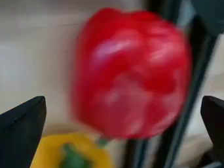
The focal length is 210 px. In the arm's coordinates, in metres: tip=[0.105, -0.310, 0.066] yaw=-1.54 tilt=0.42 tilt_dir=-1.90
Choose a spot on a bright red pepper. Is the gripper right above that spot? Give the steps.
Bright red pepper: at (130, 73)
Going straight down, the gripper lands at: (117, 92)
Gap right in the image ≈ 0.008 m
Gap up in the image ≈ 0.011 m
Image right, in the arm's axes = (cos(yaw), sin(yaw)) = (cos(-1.54), sin(-1.54)) = (0.031, -1.000)
Image up, in the arm's axes = (-sin(yaw), cos(yaw)) = (1.000, 0.031)
Move = gap right · image right + gap up · image up = 0.008 · (0.031, -1.000) + 0.011 · (1.000, 0.031) = (0.011, -0.008) m
Target = tip + move = (0.105, -0.310) + (0.011, -0.008) = (0.116, -0.318) m
Distance to move = √(0.011² + (-0.008)²) = 0.014 m
Lined up (within 0.02 m)? 0.014 < 0.02, so yes
